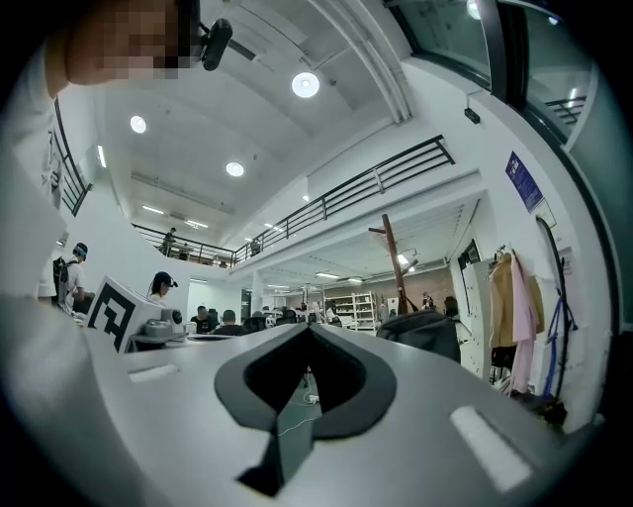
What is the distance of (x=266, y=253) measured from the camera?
421.2cm

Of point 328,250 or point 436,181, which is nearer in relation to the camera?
point 436,181

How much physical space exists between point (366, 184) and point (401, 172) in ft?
2.326

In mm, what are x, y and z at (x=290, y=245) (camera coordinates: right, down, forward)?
(-594, -131, 3576)

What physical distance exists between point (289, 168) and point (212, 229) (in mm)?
5001

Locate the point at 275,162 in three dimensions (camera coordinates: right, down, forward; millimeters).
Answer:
(-1284, -2859, 4394)

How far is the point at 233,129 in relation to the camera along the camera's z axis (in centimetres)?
317.2

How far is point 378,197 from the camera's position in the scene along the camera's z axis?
2.298m

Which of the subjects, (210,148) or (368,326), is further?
(368,326)

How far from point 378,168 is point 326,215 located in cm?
147.0

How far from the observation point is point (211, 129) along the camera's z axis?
9.811 ft

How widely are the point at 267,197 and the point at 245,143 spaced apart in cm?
193.9

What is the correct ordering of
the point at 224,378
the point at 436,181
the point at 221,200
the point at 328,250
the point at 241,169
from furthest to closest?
the point at 221,200 > the point at 241,169 > the point at 328,250 > the point at 436,181 > the point at 224,378

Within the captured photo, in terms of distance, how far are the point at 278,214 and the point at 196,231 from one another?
4.650 meters

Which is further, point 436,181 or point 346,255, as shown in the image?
point 346,255

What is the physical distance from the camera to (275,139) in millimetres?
3681

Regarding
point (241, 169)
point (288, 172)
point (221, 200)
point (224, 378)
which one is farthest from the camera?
point (221, 200)

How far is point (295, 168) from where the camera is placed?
14.109 ft

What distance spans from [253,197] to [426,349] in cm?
638.2

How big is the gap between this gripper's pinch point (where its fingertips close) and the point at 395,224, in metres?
2.469

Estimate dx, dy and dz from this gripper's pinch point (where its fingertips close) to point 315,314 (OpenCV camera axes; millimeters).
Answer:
(11, 1437, 3216)

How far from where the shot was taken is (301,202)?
15.171ft

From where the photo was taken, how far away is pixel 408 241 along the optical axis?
3496 mm

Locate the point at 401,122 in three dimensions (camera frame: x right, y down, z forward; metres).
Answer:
(1.983, -2.949, 2.521)

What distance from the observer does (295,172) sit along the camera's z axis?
429.9 centimetres

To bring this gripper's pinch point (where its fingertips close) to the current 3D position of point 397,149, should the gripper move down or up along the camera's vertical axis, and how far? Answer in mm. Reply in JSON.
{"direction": "up", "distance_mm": 2106}

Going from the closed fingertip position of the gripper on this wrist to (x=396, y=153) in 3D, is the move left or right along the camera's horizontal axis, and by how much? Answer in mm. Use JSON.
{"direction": "right", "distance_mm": 1615}
